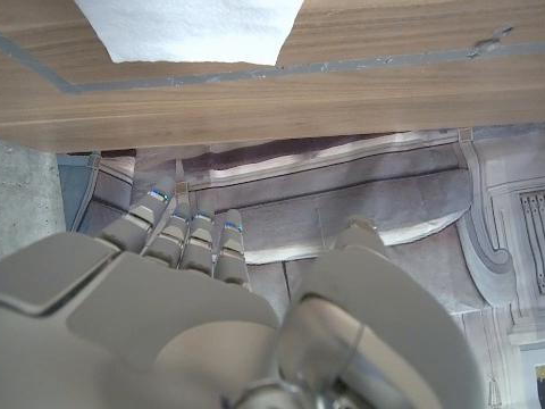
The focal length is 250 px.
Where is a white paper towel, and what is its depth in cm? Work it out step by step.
Position in the image: (151, 30)
Edge pixels: (97, 32), (288, 32)
Apparent size = 288 - 97 = 191 px
Real size ≈ 15.1 cm
Distance from the camera = focal length * real size / apparent size = 250 * 15.1 / 191 = 19.8 cm
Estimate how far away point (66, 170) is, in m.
0.536
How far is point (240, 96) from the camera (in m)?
0.321
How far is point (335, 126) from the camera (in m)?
0.467
